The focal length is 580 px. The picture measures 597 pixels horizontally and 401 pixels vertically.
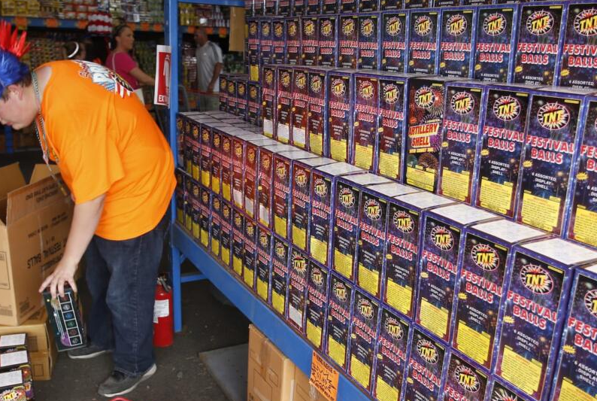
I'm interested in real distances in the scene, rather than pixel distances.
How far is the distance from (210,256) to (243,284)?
0.38m

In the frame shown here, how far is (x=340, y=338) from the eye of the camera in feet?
5.82

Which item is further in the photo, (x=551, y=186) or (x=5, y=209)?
(x=5, y=209)

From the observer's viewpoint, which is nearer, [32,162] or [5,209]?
[5,209]

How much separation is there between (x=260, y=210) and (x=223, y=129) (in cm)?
51

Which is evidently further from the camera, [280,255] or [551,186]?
[280,255]

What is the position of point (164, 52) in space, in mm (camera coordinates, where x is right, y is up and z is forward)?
(-705, 777, 3113)

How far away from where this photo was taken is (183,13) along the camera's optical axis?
8366 millimetres

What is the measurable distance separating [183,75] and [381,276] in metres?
6.91

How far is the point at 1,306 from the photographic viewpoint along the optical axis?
2856 millimetres

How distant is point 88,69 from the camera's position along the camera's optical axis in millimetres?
2455

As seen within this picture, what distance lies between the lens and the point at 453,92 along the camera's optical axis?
4.76ft

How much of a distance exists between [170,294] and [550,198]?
2486mm

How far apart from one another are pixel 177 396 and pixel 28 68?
163 cm

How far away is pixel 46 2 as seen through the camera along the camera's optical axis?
7.62 meters

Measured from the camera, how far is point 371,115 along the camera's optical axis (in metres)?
1.76

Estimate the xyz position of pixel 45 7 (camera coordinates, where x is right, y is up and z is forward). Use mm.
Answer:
(-3228, 2451, 7614)

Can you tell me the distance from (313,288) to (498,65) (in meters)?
0.89

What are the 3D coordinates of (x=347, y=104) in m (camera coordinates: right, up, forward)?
(0.16, 0.30, 1.85)

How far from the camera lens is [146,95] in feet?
30.3

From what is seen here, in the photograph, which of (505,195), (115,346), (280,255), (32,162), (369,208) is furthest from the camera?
(32,162)

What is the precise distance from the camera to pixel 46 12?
25.0 feet

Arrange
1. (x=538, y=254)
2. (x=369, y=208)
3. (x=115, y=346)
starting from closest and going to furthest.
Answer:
(x=538, y=254)
(x=369, y=208)
(x=115, y=346)
